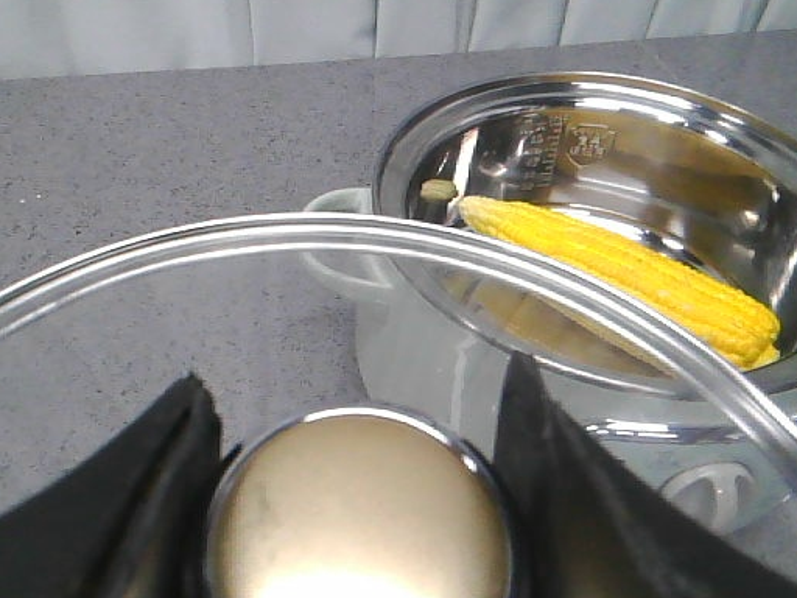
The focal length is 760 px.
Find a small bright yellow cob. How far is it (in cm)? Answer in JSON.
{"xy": [716, 310], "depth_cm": 37.1}
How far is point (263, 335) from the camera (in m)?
0.474
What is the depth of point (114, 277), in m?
0.194
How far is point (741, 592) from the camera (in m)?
0.071
